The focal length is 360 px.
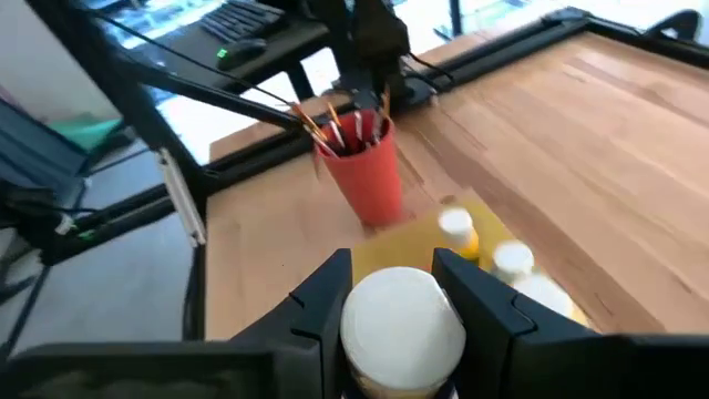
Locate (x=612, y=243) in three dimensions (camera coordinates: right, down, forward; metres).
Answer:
(0.246, 0.043, 0.349)

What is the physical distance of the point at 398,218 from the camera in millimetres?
452

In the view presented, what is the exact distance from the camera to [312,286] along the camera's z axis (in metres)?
0.077

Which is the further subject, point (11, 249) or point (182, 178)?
point (11, 249)

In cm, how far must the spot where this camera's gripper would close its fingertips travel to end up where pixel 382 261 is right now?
24.0

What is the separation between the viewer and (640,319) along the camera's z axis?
0.295m

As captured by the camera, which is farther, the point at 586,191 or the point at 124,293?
the point at 124,293

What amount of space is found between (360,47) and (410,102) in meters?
0.129

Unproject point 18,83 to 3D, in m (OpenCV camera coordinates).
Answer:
(-2.619, -0.878, 2.706)

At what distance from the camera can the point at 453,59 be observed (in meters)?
0.672

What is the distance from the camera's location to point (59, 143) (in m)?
2.729

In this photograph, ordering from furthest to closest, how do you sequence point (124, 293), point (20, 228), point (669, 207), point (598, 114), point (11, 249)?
point (11, 249), point (124, 293), point (20, 228), point (598, 114), point (669, 207)

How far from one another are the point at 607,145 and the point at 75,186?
3.241m

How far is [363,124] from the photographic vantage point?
1.348 ft

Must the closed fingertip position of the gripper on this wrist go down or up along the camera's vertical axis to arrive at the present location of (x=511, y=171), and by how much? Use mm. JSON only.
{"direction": "up", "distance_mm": 54}

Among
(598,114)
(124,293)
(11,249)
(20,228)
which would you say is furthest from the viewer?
(11,249)

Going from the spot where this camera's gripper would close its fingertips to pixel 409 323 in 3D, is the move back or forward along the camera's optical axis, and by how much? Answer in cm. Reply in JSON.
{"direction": "back", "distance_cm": 3.3}

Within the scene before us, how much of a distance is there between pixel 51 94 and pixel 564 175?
3728 mm

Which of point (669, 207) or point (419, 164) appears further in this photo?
point (419, 164)

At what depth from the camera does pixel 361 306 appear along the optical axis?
0.079 metres

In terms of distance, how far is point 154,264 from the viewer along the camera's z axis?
1.921 metres

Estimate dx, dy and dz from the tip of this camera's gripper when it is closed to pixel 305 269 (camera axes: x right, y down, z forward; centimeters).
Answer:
(-7.9, 6.7, 32.6)

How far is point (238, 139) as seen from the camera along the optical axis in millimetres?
709

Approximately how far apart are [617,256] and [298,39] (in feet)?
2.539

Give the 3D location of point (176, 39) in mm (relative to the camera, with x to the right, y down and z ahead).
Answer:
(-603, -521, 1158)

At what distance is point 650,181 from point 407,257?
11.16 inches
